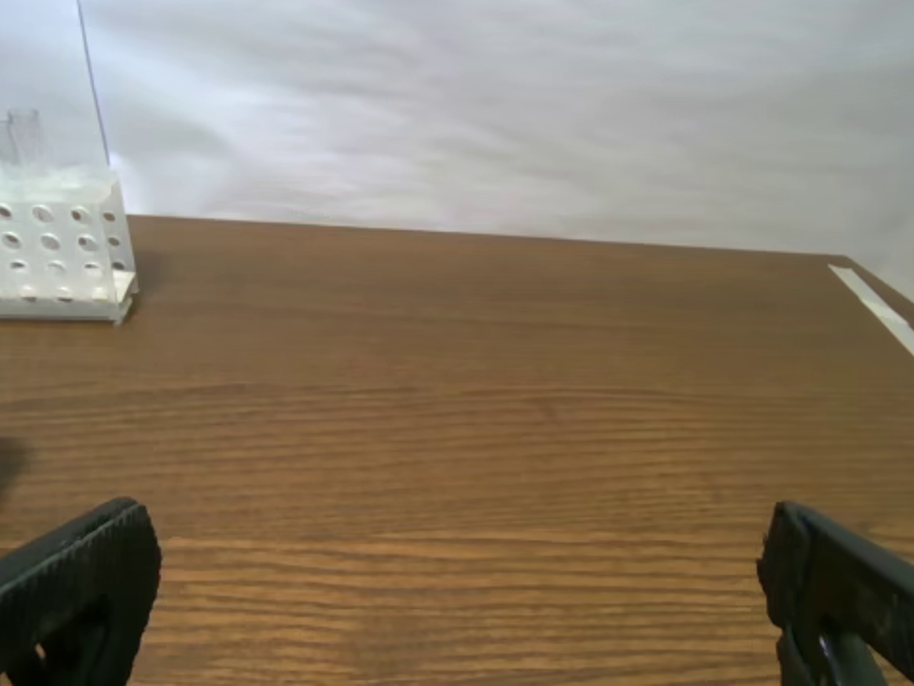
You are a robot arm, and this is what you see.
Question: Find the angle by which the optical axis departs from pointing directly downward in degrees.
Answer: 58°.

